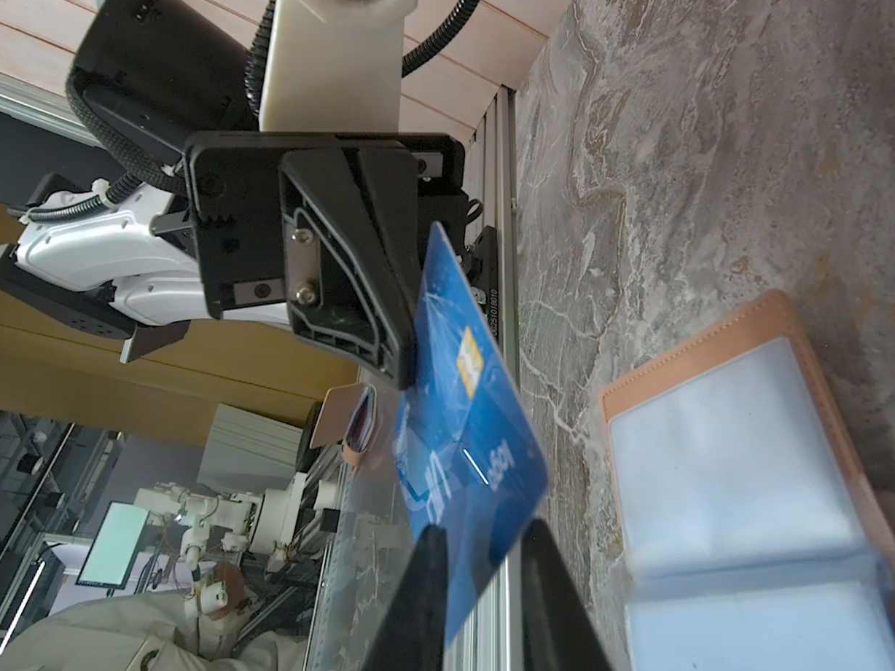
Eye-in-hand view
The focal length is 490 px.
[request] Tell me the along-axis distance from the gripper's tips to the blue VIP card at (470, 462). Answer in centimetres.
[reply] About 0.7 cm
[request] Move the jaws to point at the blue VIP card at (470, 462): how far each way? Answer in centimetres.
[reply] Left 0.1 cm, up 1.4 cm
